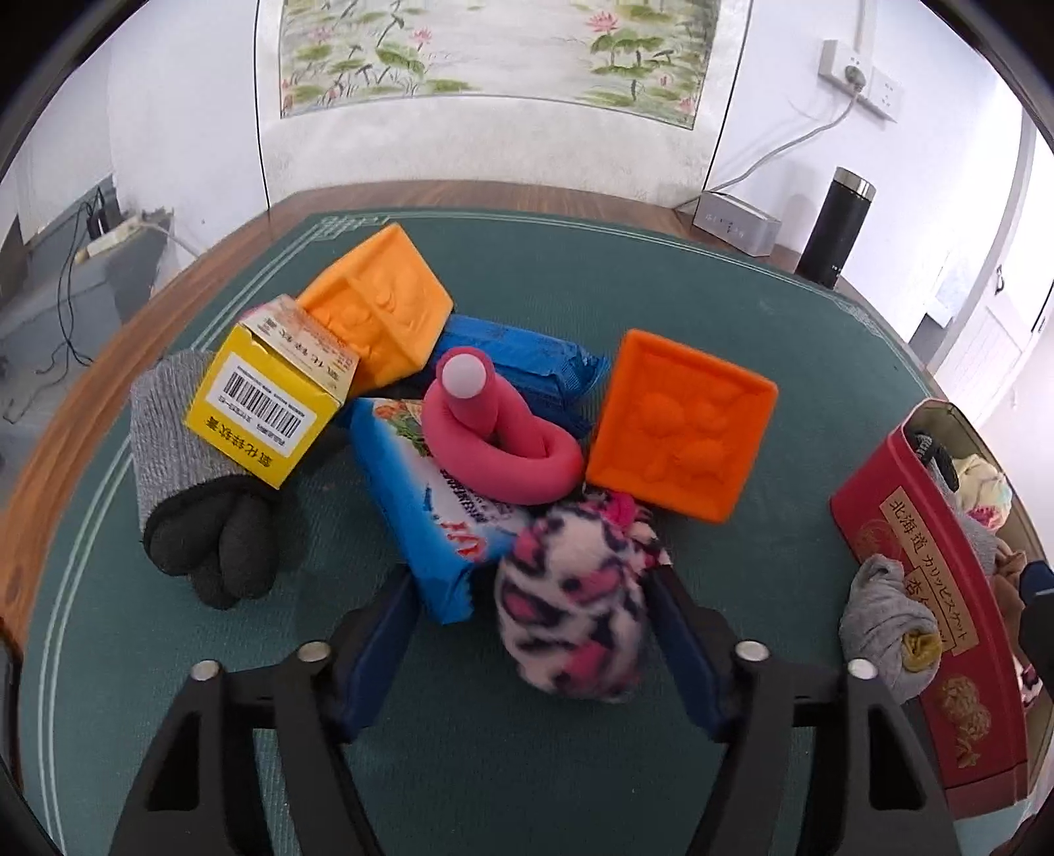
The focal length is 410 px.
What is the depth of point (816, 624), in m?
0.134
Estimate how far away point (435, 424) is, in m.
0.121
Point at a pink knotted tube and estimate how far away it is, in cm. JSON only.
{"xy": [501, 428], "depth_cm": 12.9}
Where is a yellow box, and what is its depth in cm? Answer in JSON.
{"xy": [264, 409], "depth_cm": 10.5}
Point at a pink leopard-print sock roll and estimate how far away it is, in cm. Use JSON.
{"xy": [574, 600], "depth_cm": 8.9}
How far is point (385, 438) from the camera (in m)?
0.126
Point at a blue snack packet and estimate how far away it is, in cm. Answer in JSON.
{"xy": [429, 508], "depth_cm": 11.2}
